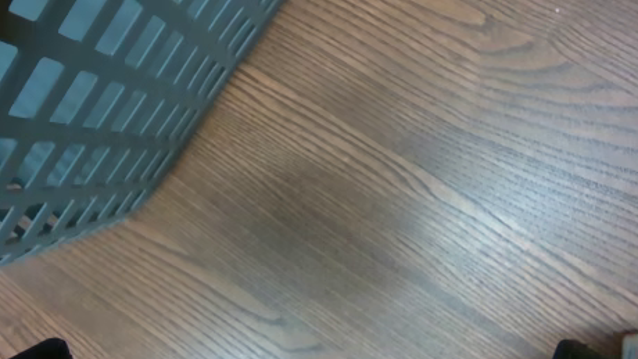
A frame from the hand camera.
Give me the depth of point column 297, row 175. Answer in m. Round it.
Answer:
0.37 metres
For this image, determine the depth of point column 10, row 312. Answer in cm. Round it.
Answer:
40 centimetres
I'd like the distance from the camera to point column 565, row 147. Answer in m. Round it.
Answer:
0.34 metres
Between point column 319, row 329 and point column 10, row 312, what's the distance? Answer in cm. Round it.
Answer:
29 centimetres
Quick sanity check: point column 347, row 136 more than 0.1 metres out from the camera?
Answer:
yes
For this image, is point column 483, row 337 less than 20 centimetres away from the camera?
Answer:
no
